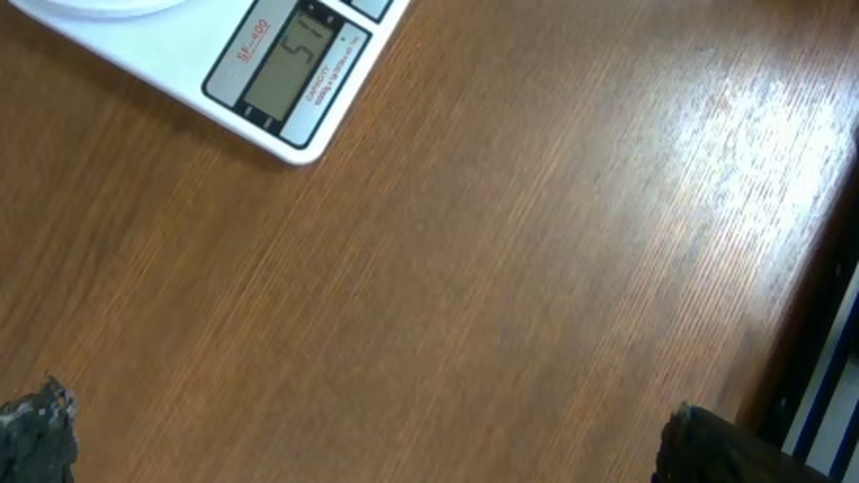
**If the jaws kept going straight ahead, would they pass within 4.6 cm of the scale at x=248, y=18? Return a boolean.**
false

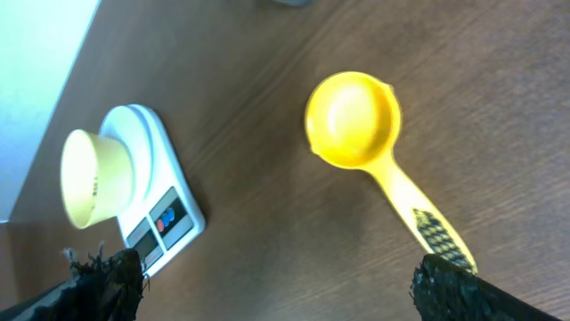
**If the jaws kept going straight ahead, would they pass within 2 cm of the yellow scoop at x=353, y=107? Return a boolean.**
false

